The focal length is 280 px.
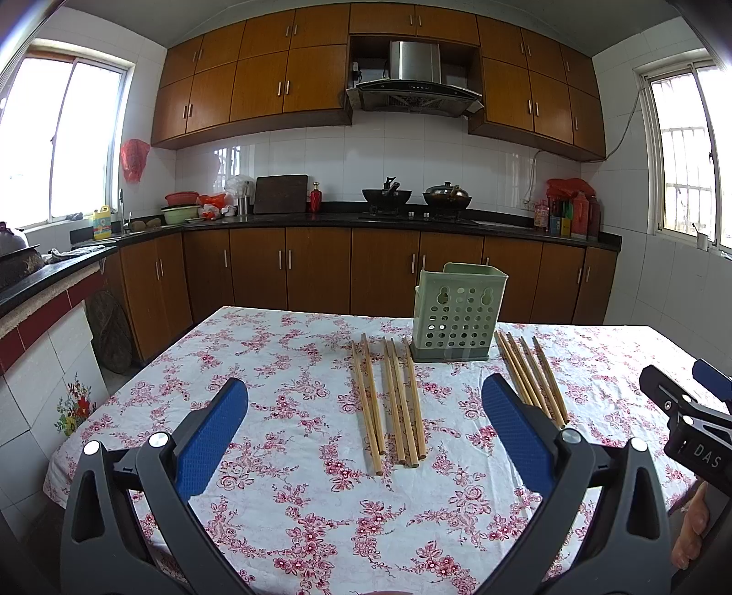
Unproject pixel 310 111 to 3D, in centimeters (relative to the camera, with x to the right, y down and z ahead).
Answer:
(-33.7, -115.0, 145.2)

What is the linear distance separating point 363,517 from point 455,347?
0.288 metres

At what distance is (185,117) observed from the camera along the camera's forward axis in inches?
56.86

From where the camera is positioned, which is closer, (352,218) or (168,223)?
(352,218)

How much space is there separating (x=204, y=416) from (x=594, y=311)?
2237mm

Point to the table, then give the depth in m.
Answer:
(284, 366), 0.384 m

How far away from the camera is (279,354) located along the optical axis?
41.3 centimetres

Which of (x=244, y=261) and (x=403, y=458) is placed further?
(x=244, y=261)

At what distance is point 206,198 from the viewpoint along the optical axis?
6.090ft

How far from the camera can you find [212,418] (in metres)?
0.078

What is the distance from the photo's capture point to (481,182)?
185.7 centimetres

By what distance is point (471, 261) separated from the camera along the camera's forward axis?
1496mm

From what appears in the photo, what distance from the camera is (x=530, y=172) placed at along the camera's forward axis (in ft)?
5.881

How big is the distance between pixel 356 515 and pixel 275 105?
1.959 meters

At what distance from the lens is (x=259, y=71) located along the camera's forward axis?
134.0 centimetres

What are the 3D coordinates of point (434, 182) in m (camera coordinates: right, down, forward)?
(0.499, -0.831, 1.882)

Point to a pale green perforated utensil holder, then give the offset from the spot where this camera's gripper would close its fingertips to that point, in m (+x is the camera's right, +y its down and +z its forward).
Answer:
(458, 313), offset (0.132, -0.012, 0.255)

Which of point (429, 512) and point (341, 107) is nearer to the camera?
point (429, 512)

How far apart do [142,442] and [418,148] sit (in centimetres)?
211.8
